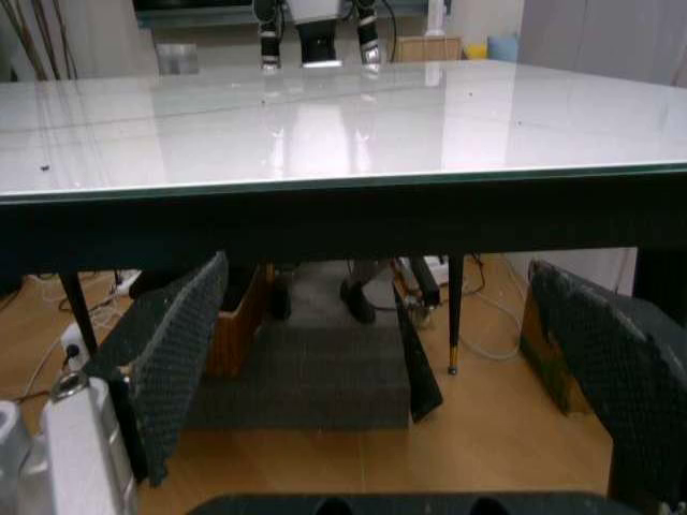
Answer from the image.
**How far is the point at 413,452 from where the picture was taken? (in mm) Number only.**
1023

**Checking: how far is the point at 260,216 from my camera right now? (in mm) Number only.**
219

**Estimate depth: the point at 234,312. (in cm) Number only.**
104

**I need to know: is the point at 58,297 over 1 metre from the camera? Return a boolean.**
True

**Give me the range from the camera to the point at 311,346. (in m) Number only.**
1.20

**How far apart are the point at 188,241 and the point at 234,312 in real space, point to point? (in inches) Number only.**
33

